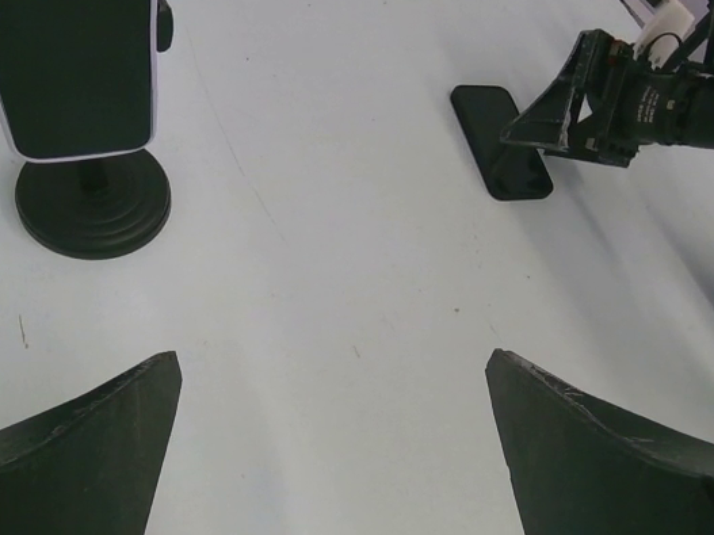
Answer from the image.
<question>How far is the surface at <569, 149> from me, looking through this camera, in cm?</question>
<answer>Looks like 49.9cm.</answer>
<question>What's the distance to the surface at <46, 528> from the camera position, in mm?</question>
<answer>About 78mm.</answer>
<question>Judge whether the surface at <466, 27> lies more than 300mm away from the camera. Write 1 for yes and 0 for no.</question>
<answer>1</answer>
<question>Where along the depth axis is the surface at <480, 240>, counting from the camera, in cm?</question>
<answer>52.2cm.</answer>
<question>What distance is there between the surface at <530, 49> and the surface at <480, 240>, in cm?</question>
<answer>I get 32.9cm.</answer>
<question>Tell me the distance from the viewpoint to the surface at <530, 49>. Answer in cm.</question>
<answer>Depth: 70.1cm.</answer>
